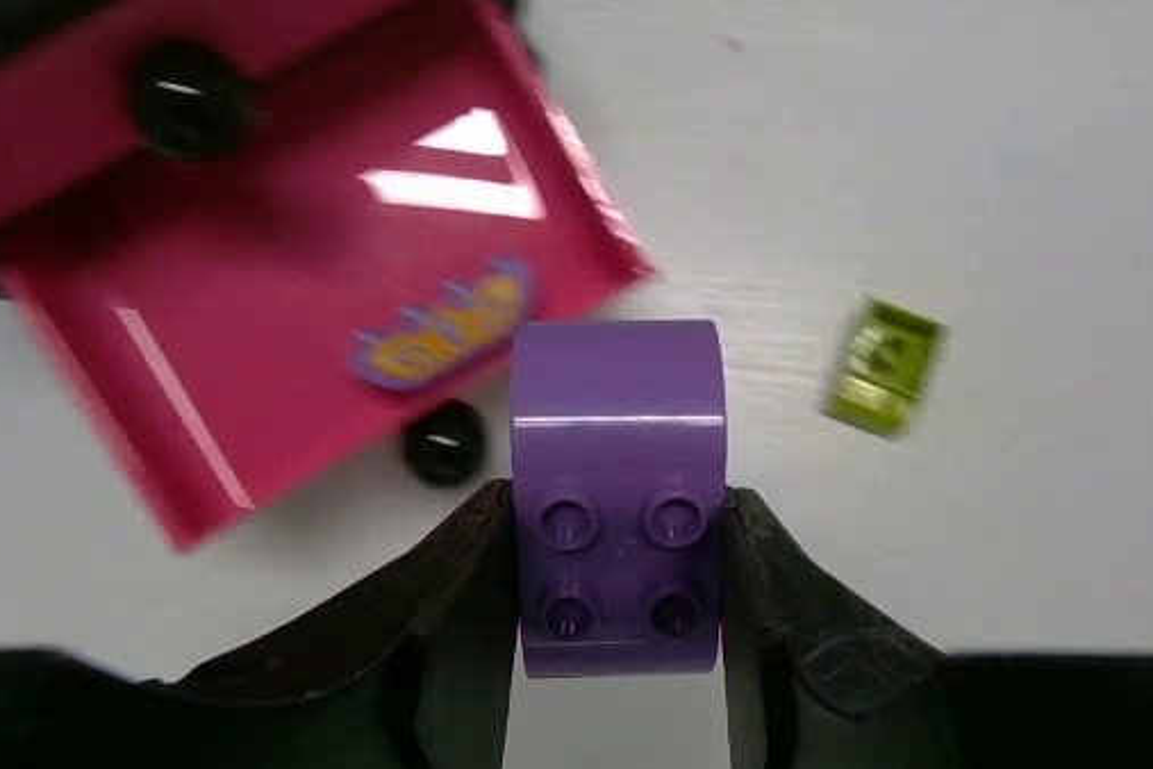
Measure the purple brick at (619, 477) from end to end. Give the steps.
Physical span ≈ 5.8 cm
Edges: (619, 324), (619, 672)
Apparent span = 672 - 324 = 348 px
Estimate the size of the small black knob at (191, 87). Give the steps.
Physical span ≈ 2.9 cm
Edges: (191, 44), (191, 160)
Apparent span = 160 - 44 = 116 px
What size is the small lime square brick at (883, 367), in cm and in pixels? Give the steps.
Physical span ≈ 4.9 cm
Edges: (861, 426), (906, 312)
Apparent span = √((906 - 861)² + (426 - 312)²) = 123 px
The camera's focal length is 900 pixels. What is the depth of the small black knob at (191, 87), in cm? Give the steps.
Depth = focal length × physical span / apparent span = 900 × 2.9 / 116 = 22.5 cm
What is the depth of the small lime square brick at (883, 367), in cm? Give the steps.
Depth = focal length × physical span / apparent span = 900 × 4.9 / 123 = 35.9 cm
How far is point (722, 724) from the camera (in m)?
0.364
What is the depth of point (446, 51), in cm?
31.9
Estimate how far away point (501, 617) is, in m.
0.122
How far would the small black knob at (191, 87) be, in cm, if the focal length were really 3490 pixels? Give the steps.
Depth = focal length × physical span / apparent span = 3490 × 2.9 / 116 = 87.2 cm
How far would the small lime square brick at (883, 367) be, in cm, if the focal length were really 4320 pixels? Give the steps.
Depth = focal length × physical span / apparent span = 4320 × 4.9 / 123 = 172.1 cm
